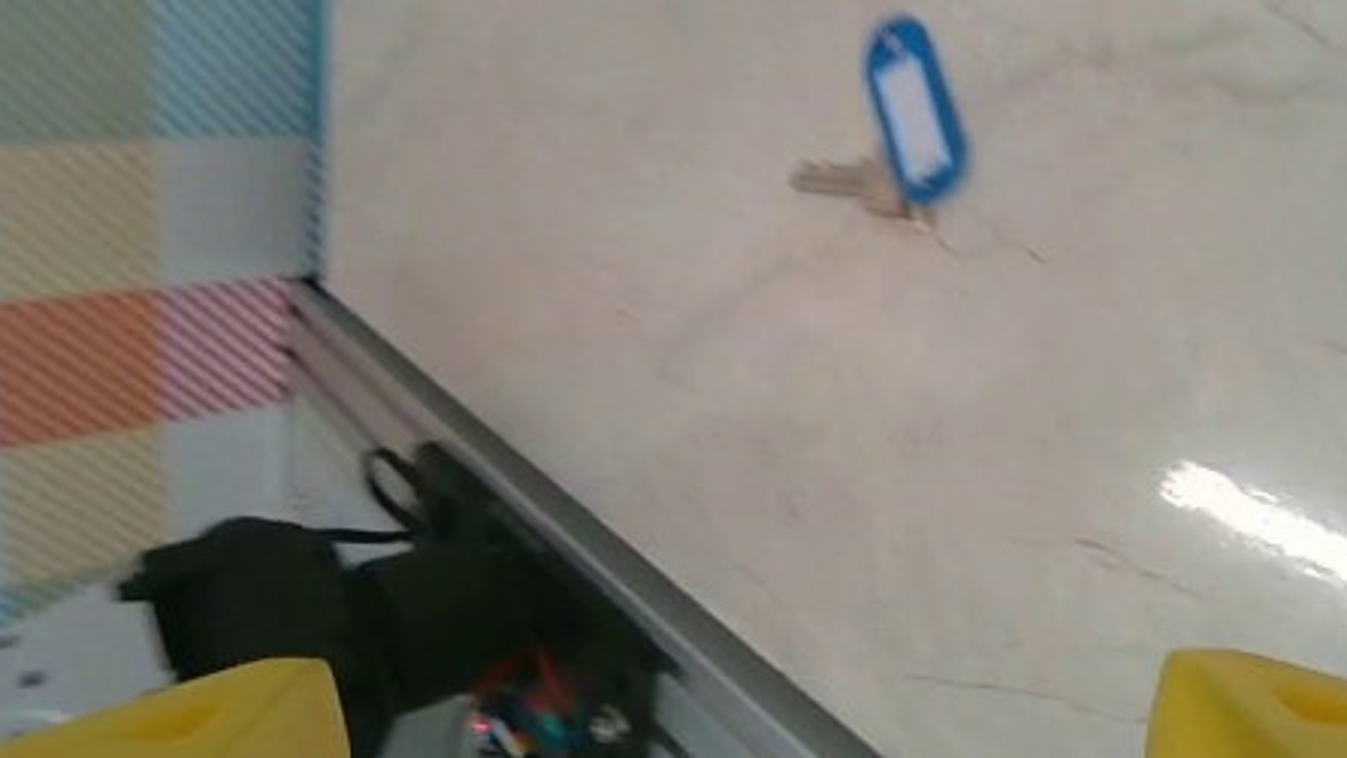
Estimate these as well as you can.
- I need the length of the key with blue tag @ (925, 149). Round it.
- 5 cm
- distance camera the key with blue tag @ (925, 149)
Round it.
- 30 cm
